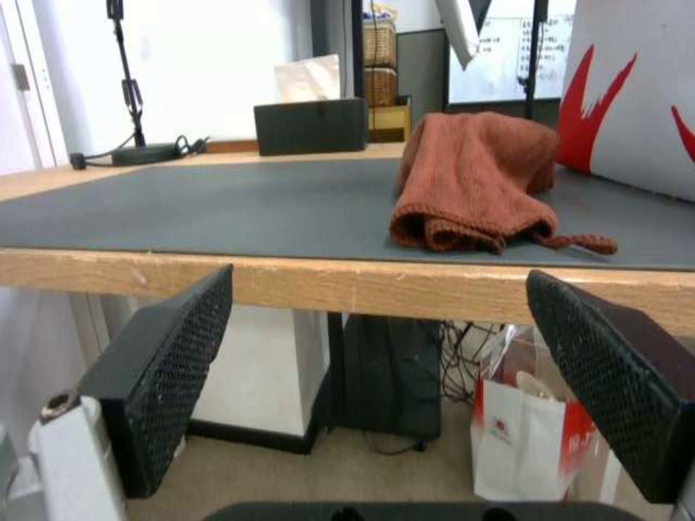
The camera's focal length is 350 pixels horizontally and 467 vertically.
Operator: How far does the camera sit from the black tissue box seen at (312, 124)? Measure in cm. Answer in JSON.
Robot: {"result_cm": 71.1}
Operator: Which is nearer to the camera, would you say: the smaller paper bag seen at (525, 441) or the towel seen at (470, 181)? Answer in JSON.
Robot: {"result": "towel"}
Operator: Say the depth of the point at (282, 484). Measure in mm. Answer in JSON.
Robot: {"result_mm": 1054}
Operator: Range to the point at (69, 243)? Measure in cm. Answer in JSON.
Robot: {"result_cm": 28.4}
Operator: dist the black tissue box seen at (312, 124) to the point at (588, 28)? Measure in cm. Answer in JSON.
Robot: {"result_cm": 47.1}
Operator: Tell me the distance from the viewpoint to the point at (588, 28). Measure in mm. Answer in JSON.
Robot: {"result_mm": 377}
